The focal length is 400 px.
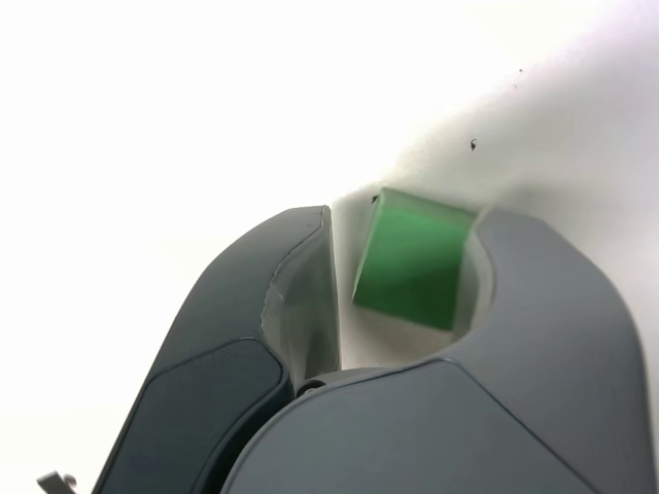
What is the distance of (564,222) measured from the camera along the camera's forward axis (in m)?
0.170

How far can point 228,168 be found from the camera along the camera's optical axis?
0.182m

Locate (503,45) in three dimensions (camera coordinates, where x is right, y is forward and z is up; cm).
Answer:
(6.8, 15.3, 7.8)

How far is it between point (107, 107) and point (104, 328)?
0.384 ft

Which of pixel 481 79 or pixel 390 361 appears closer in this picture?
pixel 481 79

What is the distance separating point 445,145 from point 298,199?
67mm

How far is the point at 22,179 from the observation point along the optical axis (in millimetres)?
198

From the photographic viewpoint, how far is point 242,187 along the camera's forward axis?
0.184m

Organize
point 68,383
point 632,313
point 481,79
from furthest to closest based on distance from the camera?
point 68,383, point 632,313, point 481,79

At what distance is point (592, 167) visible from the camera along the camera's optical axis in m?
0.162

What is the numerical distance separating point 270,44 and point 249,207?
7.0cm

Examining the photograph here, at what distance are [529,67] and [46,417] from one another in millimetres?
320

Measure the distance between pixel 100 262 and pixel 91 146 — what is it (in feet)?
0.194

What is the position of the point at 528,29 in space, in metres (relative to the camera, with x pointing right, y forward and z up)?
(0.076, 0.150, 0.082)

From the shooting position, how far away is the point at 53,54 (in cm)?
17.7

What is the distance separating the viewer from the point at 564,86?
0.507 ft

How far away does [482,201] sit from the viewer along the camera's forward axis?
17.2cm

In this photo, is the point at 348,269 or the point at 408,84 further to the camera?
the point at 348,269

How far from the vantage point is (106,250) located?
204mm

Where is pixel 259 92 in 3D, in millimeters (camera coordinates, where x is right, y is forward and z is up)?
(-28, 170, 66)

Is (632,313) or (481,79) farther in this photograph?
(632,313)

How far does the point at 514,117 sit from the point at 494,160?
1.8 centimetres

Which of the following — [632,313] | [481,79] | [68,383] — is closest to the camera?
[481,79]
